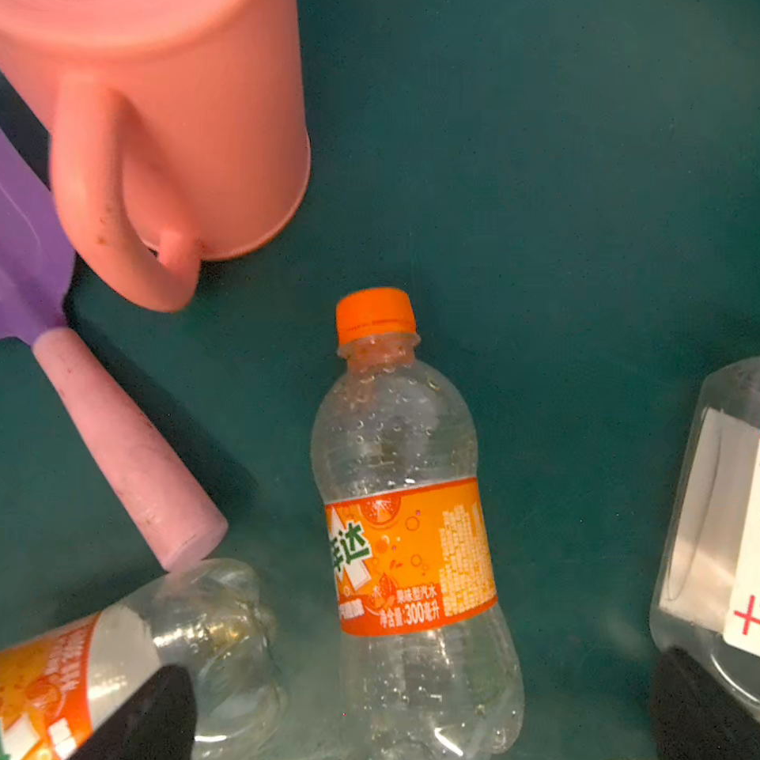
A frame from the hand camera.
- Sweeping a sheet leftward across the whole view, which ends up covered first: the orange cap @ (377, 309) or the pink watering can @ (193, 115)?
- the orange cap
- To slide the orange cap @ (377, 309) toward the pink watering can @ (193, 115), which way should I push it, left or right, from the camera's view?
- left
